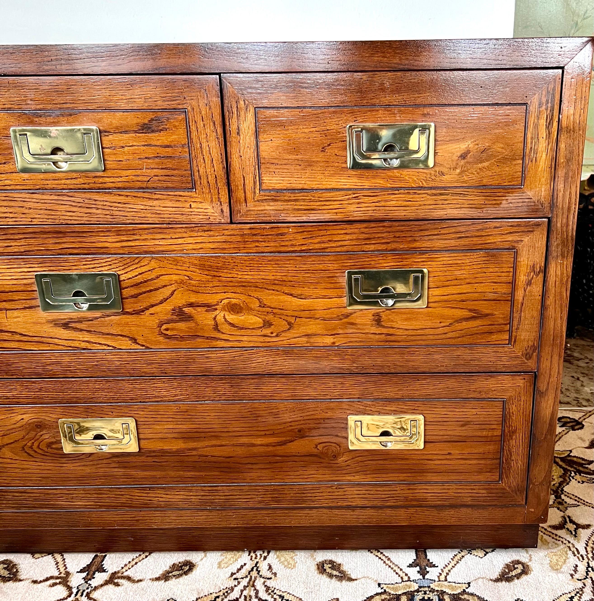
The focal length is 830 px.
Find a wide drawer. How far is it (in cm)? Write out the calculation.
Position in the image: (461, 139)
Opposite edges: (228, 149), (555, 142)
Size in pixels = √((555 − 228)² + (149 − 142)²) = 327 px
Physical size ≈ 38.4 cm
Depth = focal length × physical size ÷ size in pixels = 830 × 38.4 ÷ 327 = 97.5 cm
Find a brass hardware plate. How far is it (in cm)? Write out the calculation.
Position in the image: (57, 149)
Opposite edges: (12, 148), (100, 151)
Size in pixels = √((100 − 12)² + (151 − 148)²) = 88 px
Physical size ≈ 10.3 cm
Depth = focal length × physical size ÷ size in pixels = 830 × 10.3 ÷ 88 = 97.1 cm
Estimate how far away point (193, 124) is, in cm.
96.6
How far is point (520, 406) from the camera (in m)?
1.06
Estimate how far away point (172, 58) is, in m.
0.95
